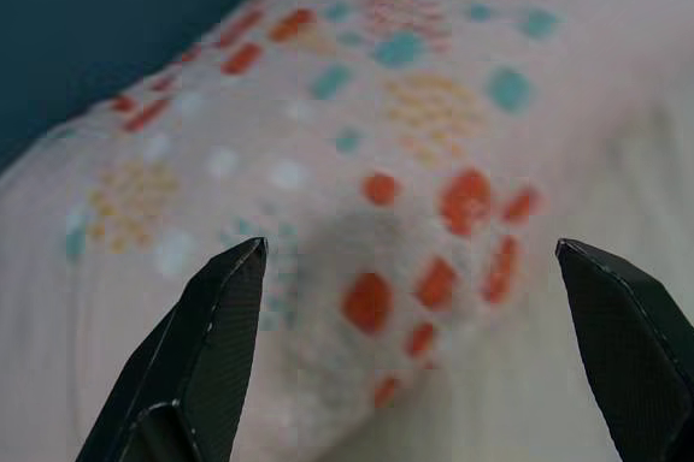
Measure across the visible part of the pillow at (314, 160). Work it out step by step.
Actual size ≈ 24.9 cm
Edges: (218, 27), (454, 353)
Apparent size = √((454 − 218)² + (353 − 27)²) = 402 px
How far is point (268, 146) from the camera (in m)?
0.244
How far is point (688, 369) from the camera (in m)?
0.069
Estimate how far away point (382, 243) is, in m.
0.239
